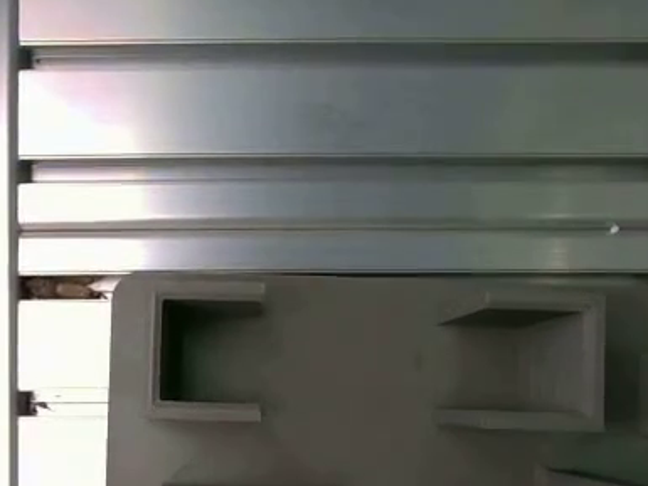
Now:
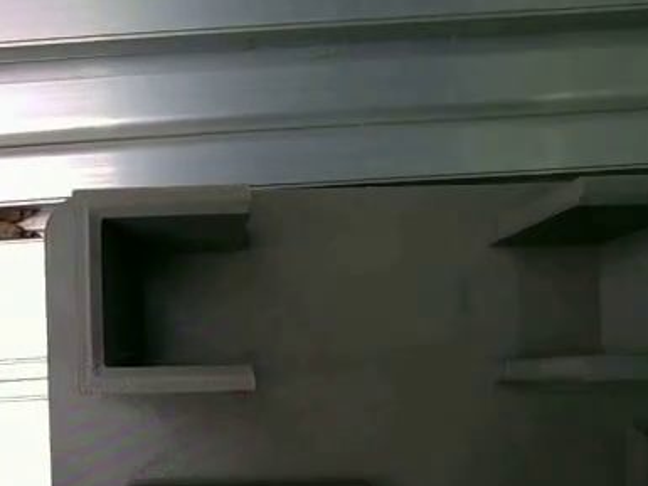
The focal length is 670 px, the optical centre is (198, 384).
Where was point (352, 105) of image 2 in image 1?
[343, 214]
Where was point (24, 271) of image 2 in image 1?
[95, 324]
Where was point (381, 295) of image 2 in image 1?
[357, 356]
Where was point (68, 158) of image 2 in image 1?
[131, 242]
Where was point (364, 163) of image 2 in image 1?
[350, 258]
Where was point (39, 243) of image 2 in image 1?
[107, 303]
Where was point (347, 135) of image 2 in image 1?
[338, 236]
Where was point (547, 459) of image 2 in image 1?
[475, 484]
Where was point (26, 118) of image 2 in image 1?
[102, 210]
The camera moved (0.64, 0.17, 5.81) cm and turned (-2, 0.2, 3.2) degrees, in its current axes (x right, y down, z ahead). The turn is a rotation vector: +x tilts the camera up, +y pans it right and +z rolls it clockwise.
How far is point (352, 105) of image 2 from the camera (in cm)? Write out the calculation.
In image 1: (343, 214)
Lens distortion: small
With the camera's turn undone = (343, 214) rotated by (2, -0.2, -3.2) degrees = (332, 181)
Shift in y = 181 - 105 = 76 px
Pixels from centre = 181 - 384 = -203 px
Depth = (focal length * move down - pixels from centre * move ahead) / shift = (670 * 0.17 - (-203) * 5.81) / 76 = (113.9 - (-1179.43)) / 76 = 1293.33 / 76 = 17.0 cm
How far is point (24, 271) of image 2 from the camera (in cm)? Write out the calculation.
In image 1: (95, 324)
Lens distortion: small
With the camera's turn undone = (95, 324) rotated by (2, -0.2, -3.2) degrees = (88, 306)
Shift in x = 88 - 24 = 64 px
Pixels from centre = 88 - 198 = -110 px
Depth = (focal length * move right - pixels from centre * move ahead) / shift = (670 * 0.64 - (-110) * 5.81) / 64 = (428.8 - (-639.1)) / 64 = 1067.9 / 64 = 16.7 cm
